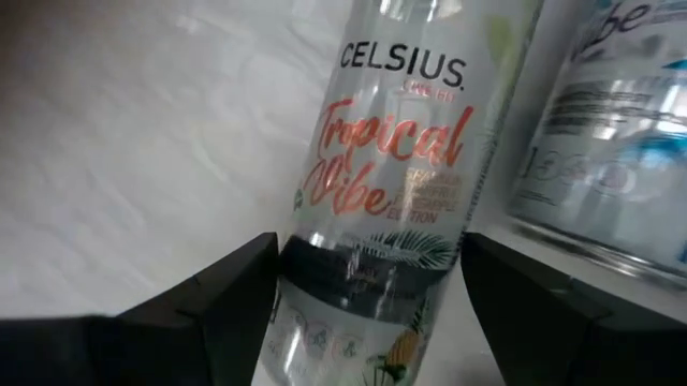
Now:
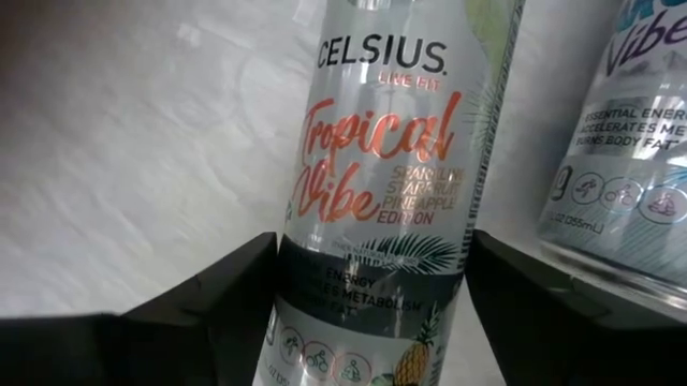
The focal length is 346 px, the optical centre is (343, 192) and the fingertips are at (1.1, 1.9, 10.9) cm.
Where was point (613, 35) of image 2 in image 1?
[578, 26]
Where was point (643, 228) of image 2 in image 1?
[593, 201]
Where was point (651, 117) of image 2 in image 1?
[604, 99]
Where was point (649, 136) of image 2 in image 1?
[602, 117]
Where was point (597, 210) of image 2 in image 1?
[555, 185]
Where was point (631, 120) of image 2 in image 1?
[588, 102]
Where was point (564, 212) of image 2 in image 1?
[528, 189]
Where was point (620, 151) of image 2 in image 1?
[577, 131]
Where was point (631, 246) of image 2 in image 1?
[583, 217]
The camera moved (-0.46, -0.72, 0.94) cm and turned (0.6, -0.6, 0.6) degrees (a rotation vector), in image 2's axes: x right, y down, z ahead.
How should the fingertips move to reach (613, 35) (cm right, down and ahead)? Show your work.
Same point in image 1: (578, 26)
Lens distortion: small
Corrected for the turn = (578, 26) rotated by (-0.6, 0.6, -0.6) degrees = (580, 27)
Parallax in x = 580 − 613 = -33 px
Pixels from centre = 580 − 343 = 237 px
Depth = (focal length × move right − pixels from centre × move ahead) / parallax = (346 × (-0.46) − 237 × 0.94) / (-33) = (-159.16 − 222.78) / (-33) = -381.94 / (-33) = 11.6 cm
Right of the camera ≈ 9.2 cm
Down from the camera ≈ -5.3 cm
From the fingertips = (right, down, depth) − fingertips = (9.2, -5.3, 11.6) − (1.1, 1.9, 10.9) = (8.1, -7.2, 0.7) cm
Between the fingers? no
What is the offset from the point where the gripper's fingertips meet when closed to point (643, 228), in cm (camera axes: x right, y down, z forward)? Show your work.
Same point in image 1: (593, 201)
Lens distortion: small
Corrected for the turn = (593, 201) rotated by (-0.6, 0.6, -0.6) degrees = (599, 202)
Parallax in x = 599 − 643 = -44 px
Pixels from centre = 599 − 343 = 256 px
Depth = (focal length × move right − pixels from centre × move ahead) / parallax = (346 × (-0.46) − 256 × 0.94) / (-44) = (-159.16 − 240.64) / (-44) = -399.8 / (-44) = 9.1 cm
Right of the camera = (x − centre x) × depth / focal length = (643 − 343) × 9.1 / 346 = 7.9 cm
Down from the camera = (y − centre y) × depth / focal length = (228 − 192) × 9.1 / 346 = 0.9 cm
From the fingertips = (right, down, depth) − fingertips = (7.9, 0.9, 9.1) − (1.1, 1.9, 10.9) = (6.8, -1.0, -1.8) cm
Between the fingers? no
